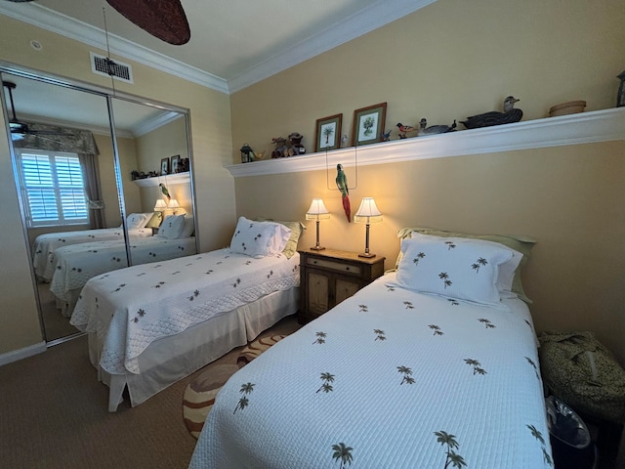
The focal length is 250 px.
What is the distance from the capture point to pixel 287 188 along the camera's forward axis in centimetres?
290

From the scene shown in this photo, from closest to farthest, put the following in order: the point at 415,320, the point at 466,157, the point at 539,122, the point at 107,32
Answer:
the point at 415,320 → the point at 539,122 → the point at 466,157 → the point at 107,32

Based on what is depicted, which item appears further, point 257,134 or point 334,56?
point 257,134

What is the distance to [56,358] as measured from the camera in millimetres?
2074

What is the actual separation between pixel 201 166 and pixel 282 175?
3.55ft

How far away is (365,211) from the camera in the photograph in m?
2.07

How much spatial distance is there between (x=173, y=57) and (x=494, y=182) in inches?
130

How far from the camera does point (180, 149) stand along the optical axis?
9.82ft

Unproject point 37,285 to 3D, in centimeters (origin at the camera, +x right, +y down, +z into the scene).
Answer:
(-234, 44, 212)

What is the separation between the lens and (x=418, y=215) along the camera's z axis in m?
2.04

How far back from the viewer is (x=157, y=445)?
4.39 ft

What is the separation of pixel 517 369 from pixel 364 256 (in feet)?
4.45

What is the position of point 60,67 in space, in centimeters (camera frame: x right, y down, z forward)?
(-214, -141, 212)

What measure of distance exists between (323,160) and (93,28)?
2.33m

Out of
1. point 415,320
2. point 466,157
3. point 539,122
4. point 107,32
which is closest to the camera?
point 415,320

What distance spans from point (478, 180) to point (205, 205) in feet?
9.66

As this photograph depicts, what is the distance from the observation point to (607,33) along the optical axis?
1358mm

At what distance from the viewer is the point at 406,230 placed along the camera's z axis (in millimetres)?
2025

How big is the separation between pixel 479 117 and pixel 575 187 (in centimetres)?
69

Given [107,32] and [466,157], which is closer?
[466,157]

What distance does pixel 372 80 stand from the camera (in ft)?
7.13

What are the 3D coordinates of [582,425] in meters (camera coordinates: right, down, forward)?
(1.20, 0.85, 1.11)

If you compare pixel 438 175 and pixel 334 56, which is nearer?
pixel 438 175
